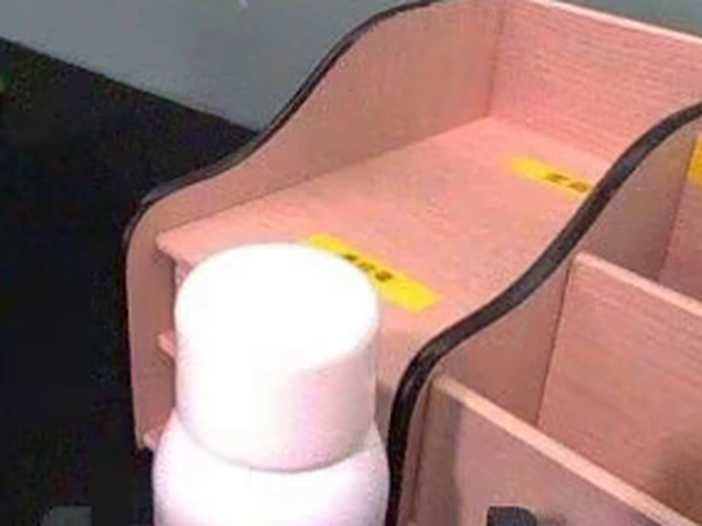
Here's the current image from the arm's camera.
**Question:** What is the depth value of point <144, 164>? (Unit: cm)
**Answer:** 54.6 cm

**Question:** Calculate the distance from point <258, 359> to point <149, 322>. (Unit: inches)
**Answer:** 6.7 in

